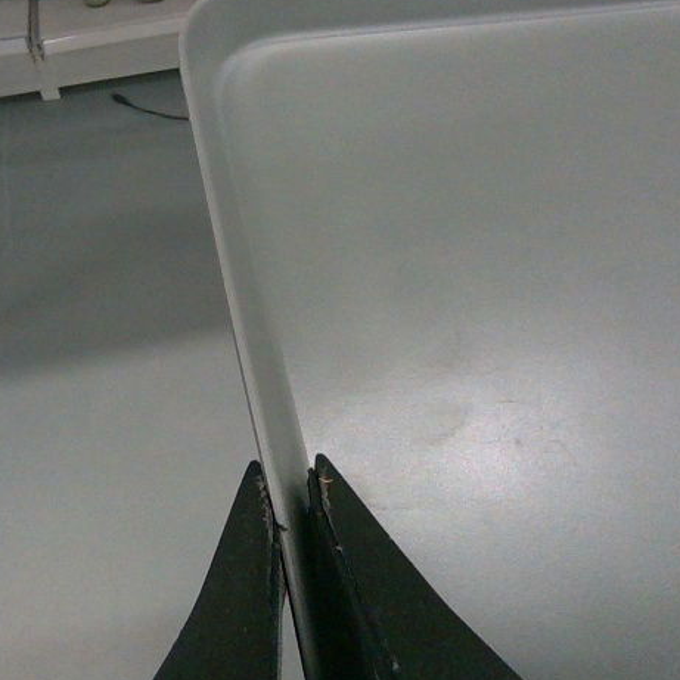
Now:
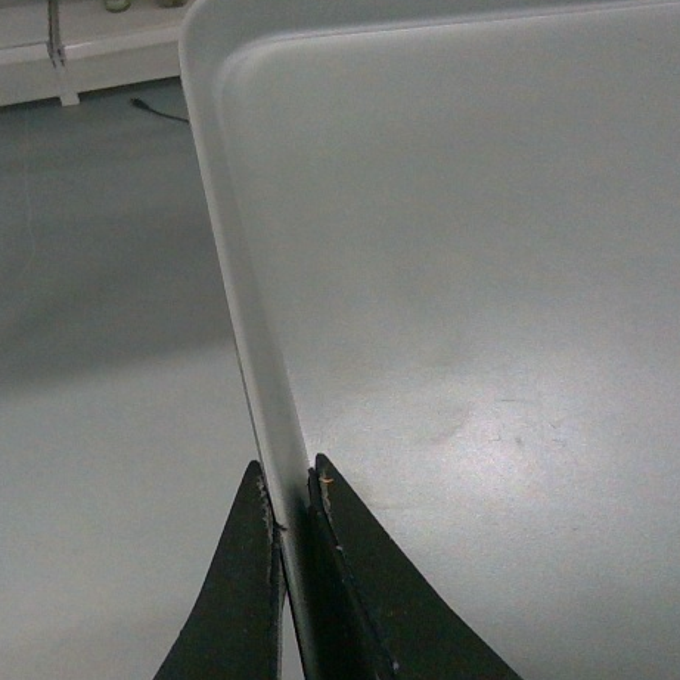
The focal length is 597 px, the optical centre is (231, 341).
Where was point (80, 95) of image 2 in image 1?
[61, 89]
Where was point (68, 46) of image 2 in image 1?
[48, 41]
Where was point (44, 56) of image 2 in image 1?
[24, 51]
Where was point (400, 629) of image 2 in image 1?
on the gripper
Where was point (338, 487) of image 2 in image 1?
on the gripper
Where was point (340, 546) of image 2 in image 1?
on the gripper
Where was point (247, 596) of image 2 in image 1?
on the gripper
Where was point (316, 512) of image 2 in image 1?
on the gripper
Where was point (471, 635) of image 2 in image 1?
on the gripper
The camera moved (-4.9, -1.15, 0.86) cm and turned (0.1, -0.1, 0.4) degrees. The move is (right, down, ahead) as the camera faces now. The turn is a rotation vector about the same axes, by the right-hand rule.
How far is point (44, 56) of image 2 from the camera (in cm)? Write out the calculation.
In image 1: (24, 51)
Lens distortion: small
Corrected for the turn = (24, 51) rotated by (-0.1, 0.1, -0.4) degrees = (23, 54)
Parallax in x = 23 - 44 = -21 px
Pixels from centre = 23 - 231 = -208 px
Depth = (focal length * move right - pixels from centre * move ahead) / parallax = (597 * (-4.9) - (-208) * 0.86) / (-21) = (-2925.3 - (-178.88)) / (-21) = -2746.42 / (-21) = 130.8 cm
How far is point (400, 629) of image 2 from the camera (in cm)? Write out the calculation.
In image 1: it moves with the camera, so can't triangulate
Estimated depth ~ 6.4 cm
